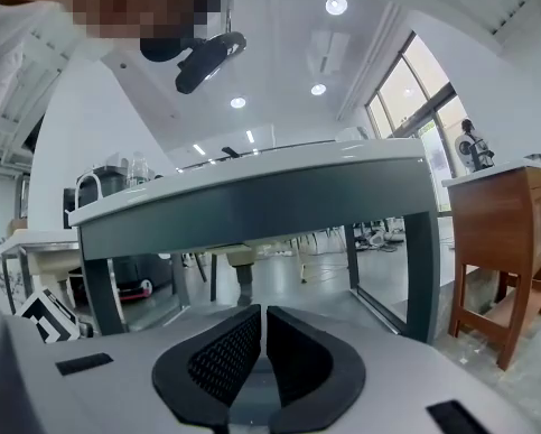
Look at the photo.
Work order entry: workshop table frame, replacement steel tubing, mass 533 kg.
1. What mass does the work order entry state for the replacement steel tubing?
The work order entry states a mass of 533 kg.
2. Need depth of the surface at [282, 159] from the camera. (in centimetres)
Approximately 20.7 cm.
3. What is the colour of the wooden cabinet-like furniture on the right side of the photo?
The furniture on the right side is brown.
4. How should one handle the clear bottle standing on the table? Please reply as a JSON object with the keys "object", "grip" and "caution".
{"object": "clear bottle", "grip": "Hold it gently around the middle of its body and keep it upright.", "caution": "Avoid squeezing it hard or knocking over the items beside it."}
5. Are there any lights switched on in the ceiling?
Yes, several ceiling lights are switched on.
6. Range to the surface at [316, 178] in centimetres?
Maybe 20.6 cm.
